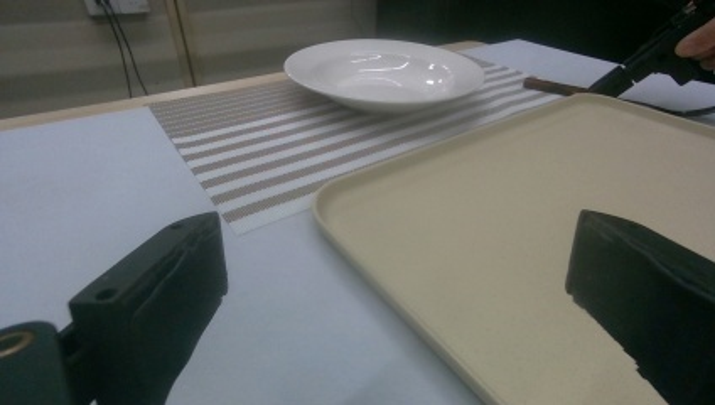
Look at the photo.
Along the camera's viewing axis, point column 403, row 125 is 35.6 centimetres out.
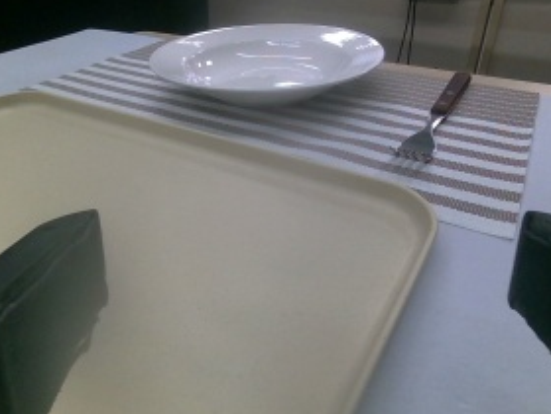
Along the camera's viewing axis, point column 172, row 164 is 28.1 centimetres out.
